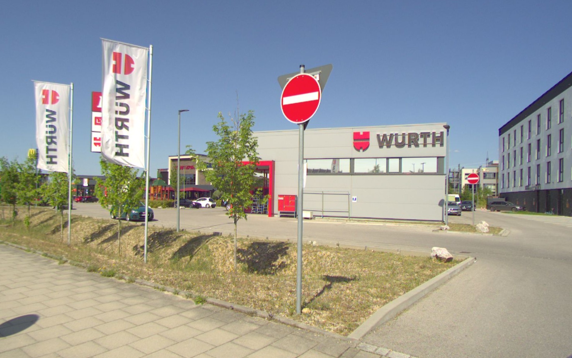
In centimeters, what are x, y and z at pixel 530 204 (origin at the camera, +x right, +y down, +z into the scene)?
(3435, 359, 5775)

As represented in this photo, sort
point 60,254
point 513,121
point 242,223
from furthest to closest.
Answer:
point 513,121 > point 242,223 > point 60,254

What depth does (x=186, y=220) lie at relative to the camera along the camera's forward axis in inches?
1038

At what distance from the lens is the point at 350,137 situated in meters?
29.1

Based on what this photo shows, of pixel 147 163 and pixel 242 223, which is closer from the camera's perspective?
pixel 147 163

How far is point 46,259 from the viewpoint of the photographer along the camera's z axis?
7444 millimetres

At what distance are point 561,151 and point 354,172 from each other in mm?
31265

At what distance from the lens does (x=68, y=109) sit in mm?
17325

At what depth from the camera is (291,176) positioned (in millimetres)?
30358

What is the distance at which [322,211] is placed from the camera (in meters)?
29.5

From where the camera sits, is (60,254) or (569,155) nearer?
(60,254)

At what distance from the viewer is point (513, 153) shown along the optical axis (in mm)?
67743

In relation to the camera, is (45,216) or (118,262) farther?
(45,216)

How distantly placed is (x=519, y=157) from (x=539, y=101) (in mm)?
11570

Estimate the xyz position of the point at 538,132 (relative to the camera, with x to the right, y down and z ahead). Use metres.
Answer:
(33.38, -5.88, 54.77)

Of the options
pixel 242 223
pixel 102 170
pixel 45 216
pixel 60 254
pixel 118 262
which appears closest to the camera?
pixel 60 254

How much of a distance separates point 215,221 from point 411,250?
15.8 m

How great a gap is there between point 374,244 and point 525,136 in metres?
57.6

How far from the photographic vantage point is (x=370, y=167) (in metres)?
28.8

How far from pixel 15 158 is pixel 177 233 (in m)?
21.7

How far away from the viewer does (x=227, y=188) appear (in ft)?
39.3

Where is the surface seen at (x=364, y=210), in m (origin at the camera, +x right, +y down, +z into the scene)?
(5.65, 2.23, 28.63)

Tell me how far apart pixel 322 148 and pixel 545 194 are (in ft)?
122
